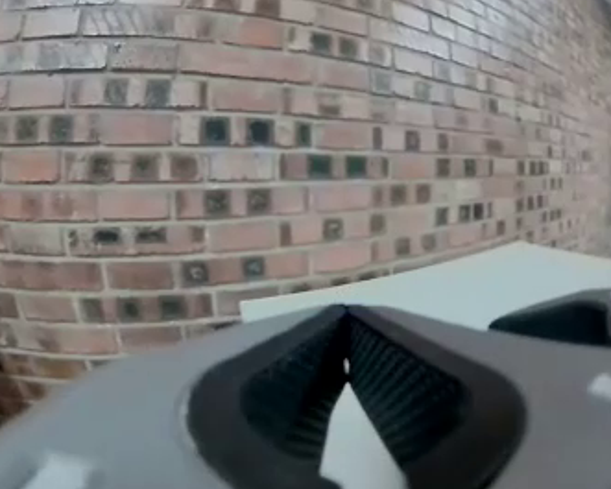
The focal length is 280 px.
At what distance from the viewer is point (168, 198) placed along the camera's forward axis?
0.41m

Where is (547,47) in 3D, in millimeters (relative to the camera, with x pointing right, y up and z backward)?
(889, 661, -618)

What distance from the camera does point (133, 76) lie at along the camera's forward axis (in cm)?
34.4

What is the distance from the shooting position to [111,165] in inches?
14.69

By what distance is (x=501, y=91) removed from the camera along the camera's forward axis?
57.7cm

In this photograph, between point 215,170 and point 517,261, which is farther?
point 517,261

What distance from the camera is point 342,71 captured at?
43.8 cm

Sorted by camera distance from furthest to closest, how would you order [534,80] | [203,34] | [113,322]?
[534,80]
[113,322]
[203,34]

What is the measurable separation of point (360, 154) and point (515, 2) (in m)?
0.83

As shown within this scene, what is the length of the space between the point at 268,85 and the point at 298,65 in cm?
6.7

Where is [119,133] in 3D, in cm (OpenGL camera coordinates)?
(-29.0, 15.2, -36.3)

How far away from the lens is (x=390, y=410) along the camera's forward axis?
8.8 cm

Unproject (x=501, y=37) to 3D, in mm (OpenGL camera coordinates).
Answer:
(572, 566, -538)

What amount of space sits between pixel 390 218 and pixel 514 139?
49.0 centimetres

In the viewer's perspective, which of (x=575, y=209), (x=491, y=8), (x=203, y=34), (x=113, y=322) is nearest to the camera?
(x=203, y=34)

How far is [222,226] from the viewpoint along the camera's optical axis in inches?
17.75

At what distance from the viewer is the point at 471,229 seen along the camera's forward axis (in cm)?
63.7

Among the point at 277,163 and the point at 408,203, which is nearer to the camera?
the point at 277,163

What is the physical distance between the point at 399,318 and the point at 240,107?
41.6 centimetres

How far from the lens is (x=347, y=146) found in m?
0.48

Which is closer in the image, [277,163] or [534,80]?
[277,163]

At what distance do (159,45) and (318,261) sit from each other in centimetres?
45.8

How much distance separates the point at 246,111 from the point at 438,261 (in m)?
0.53
